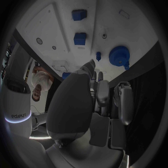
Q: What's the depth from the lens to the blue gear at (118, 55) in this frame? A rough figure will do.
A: 9 cm
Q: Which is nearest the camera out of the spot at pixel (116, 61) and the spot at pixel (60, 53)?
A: the spot at pixel (116, 61)
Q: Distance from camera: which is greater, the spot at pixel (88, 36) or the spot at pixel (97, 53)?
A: the spot at pixel (97, 53)
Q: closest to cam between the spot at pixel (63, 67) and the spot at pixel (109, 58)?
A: the spot at pixel (109, 58)
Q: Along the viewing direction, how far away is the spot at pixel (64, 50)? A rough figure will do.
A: 12 cm
